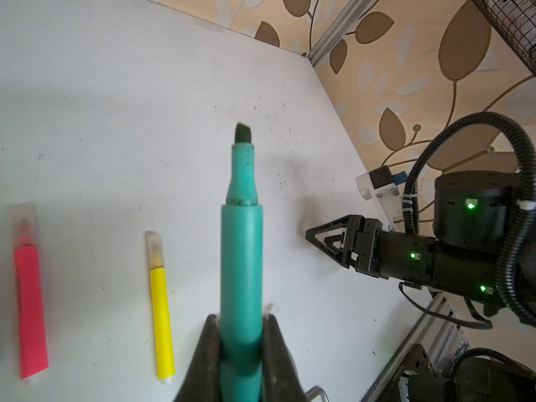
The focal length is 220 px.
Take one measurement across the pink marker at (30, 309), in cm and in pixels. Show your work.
Physical span ≈ 13.6 cm
Edge pixels: (24, 203), (34, 374)
Span in pixels = √((34 - 24)² + (374 - 203)²) = 171 px
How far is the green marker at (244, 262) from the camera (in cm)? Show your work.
Physical span ≈ 1.4 cm
Edge pixels: (220, 262), (261, 263)
Span in pixels = √((261 - 220)² + (263 - 262)²) = 41 px
Distance from the camera = focal length · physical span / span in pixels = 220 · 1.4 / 41 = 7.5 cm
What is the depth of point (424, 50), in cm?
53.5
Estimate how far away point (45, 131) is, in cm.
24.5
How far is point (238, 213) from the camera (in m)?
0.07
